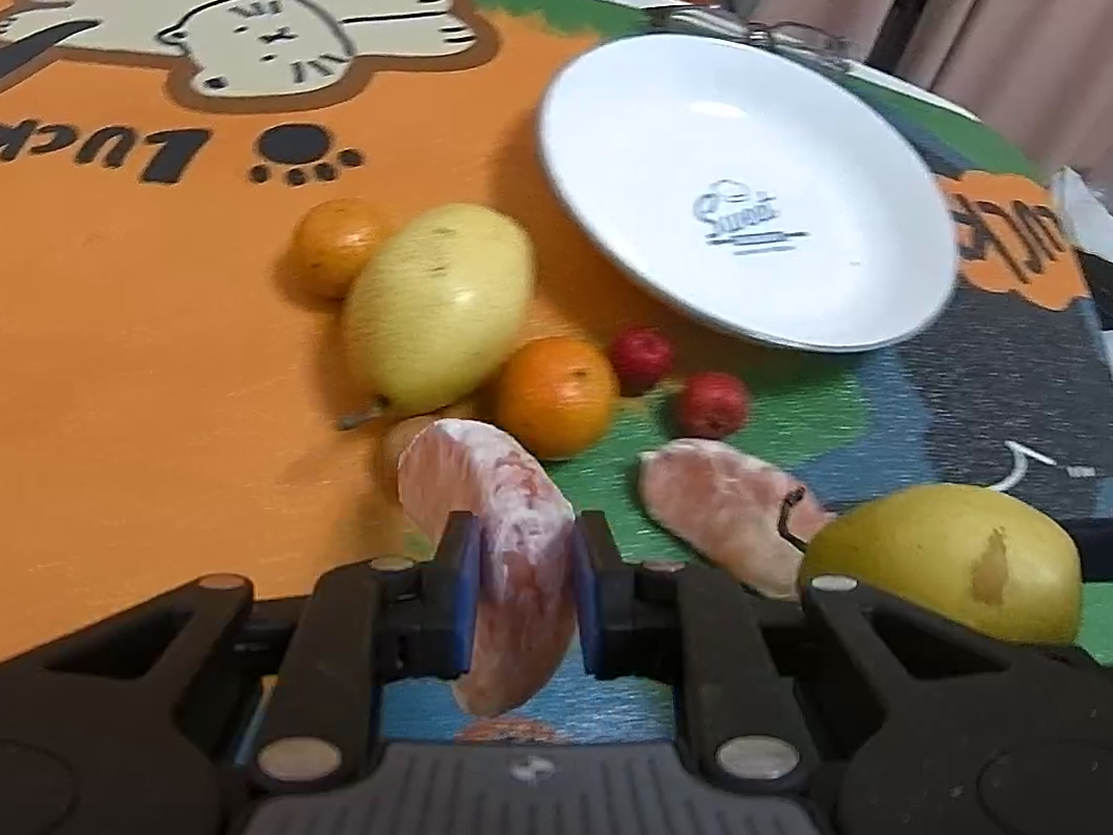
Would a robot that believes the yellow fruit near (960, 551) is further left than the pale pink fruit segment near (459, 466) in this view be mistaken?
yes
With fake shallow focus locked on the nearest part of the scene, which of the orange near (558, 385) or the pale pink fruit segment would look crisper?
the pale pink fruit segment
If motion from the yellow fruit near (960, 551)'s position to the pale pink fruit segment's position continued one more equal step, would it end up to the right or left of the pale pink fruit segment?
left
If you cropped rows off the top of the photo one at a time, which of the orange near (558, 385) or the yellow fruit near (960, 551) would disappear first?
the orange
